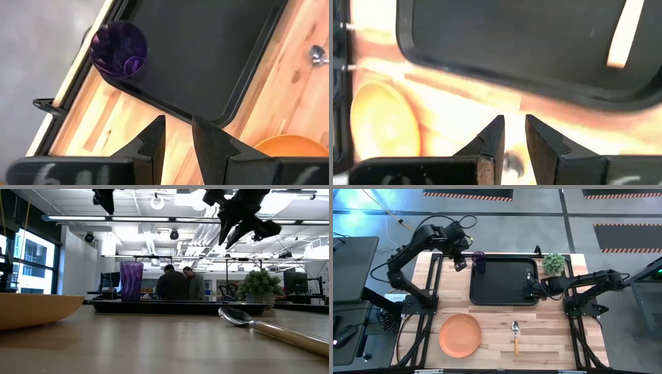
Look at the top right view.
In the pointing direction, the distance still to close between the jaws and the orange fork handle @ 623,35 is 10.6 cm.
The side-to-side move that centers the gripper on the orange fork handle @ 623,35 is 13.2 cm right.
